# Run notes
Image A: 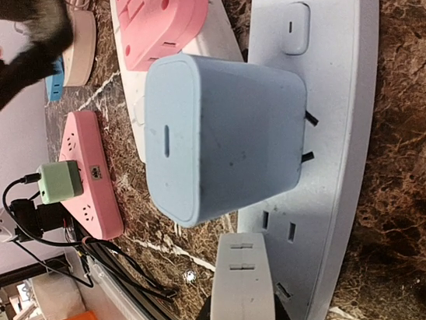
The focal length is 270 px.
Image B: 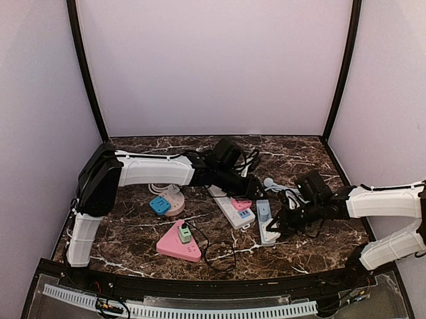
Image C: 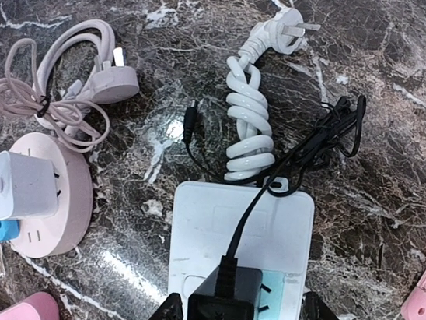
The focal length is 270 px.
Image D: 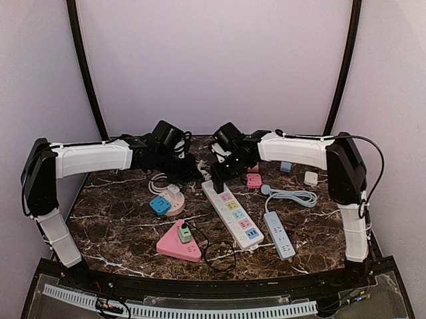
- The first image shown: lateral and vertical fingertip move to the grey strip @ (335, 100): 0.027 m right, then 0.074 m up
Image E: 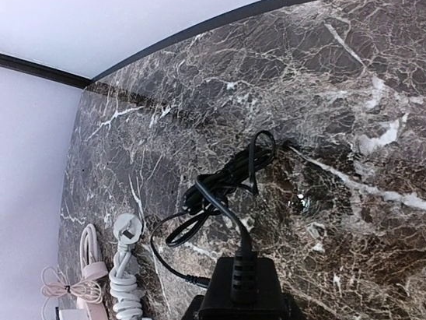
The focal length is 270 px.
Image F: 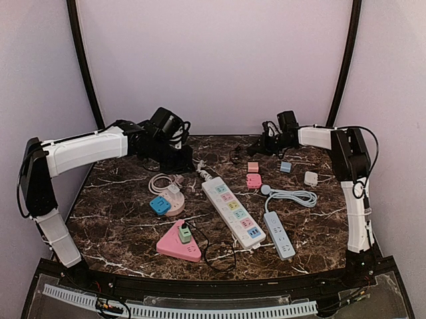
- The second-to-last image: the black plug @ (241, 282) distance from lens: 0.082 m
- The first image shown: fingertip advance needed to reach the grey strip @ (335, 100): 0.015 m
